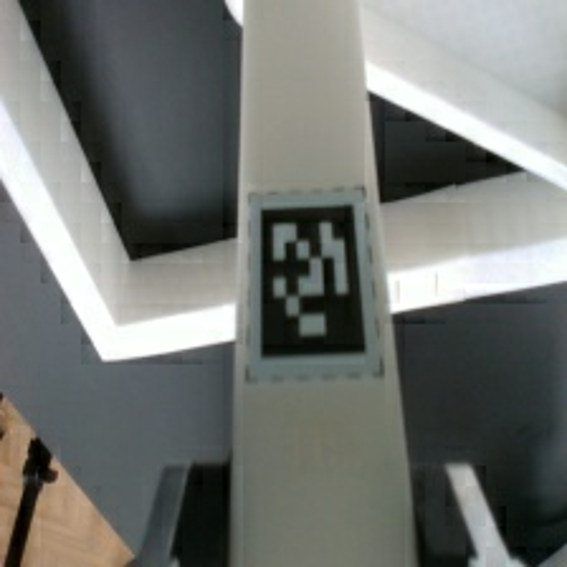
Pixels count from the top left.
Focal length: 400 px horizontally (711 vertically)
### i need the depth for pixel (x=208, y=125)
21.5 centimeters

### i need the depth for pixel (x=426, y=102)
16.8 centimeters

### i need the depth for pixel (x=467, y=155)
21.7 centimeters

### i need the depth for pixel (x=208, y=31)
19.1 centimeters

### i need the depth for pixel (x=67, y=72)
20.4 centimeters

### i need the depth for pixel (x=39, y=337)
31.0 centimeters

